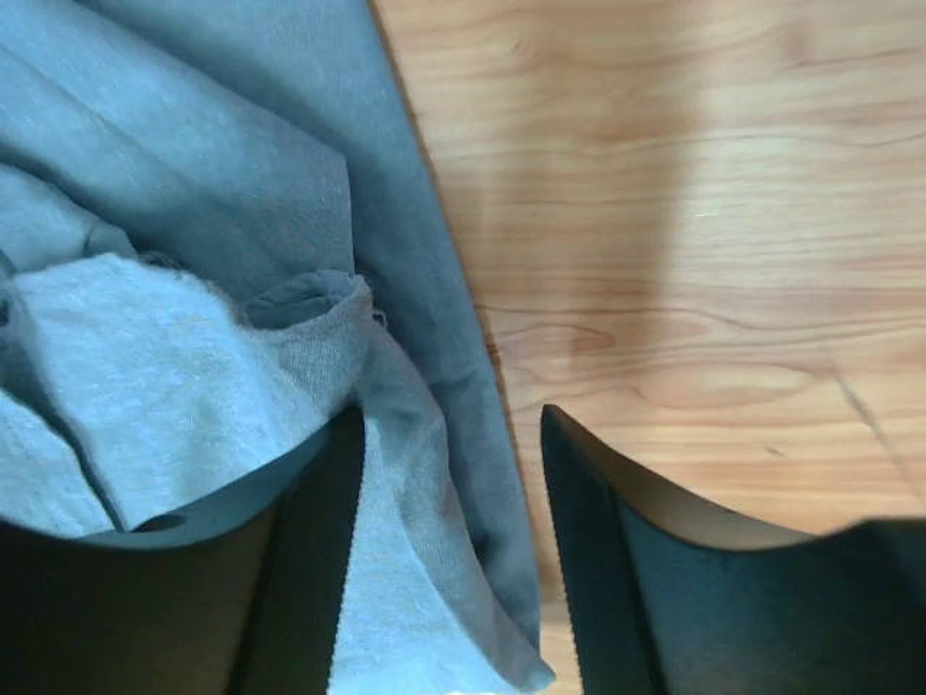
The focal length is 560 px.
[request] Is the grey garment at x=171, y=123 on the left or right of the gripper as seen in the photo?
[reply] left
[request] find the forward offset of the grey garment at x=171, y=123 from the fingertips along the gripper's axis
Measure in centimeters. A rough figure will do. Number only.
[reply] 5
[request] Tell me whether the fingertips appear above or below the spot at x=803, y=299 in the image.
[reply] below
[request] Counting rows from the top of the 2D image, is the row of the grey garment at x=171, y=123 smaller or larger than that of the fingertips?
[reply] smaller
